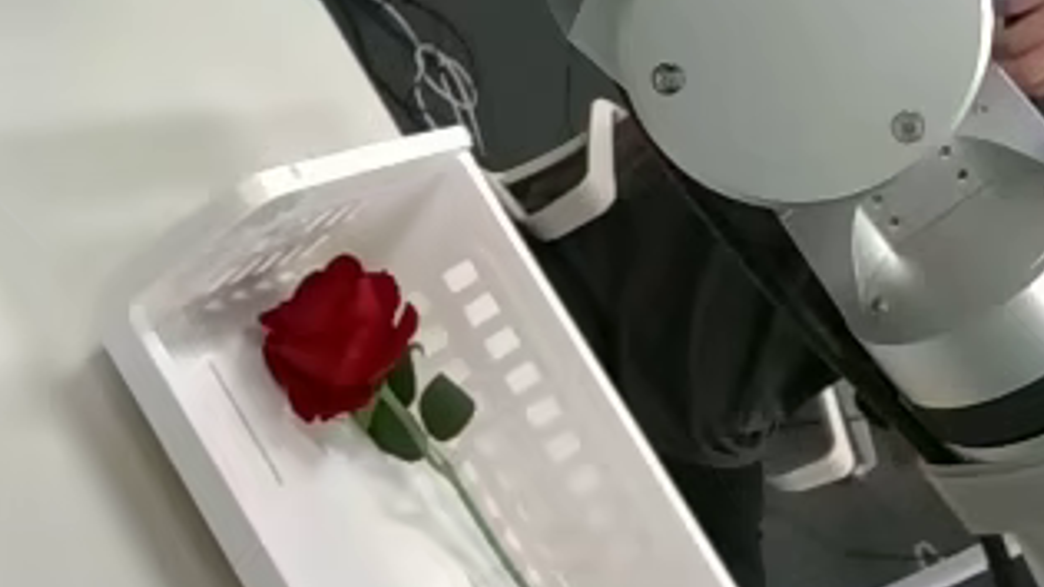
**Question:** A caption banner slides in from one edge of the photo. From which edge, top or bottom, must it come to cover the red rose at column 336, row 339 before the stem at column 429, row 452?
**Answer:** top

**Question:** Is it false that the red rose at column 336, row 339 sits left of the photo's centre?
**Answer:** no

